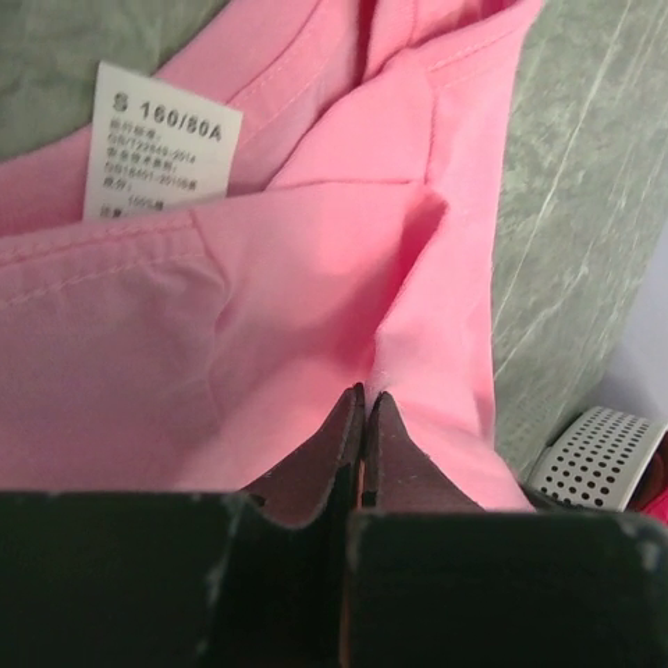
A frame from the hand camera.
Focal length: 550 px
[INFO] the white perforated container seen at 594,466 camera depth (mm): 500
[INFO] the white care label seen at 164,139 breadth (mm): 29
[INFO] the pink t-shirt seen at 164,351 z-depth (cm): 11.7
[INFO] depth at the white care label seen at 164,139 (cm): 10.9
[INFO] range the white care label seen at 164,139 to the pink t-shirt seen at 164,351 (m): 0.044
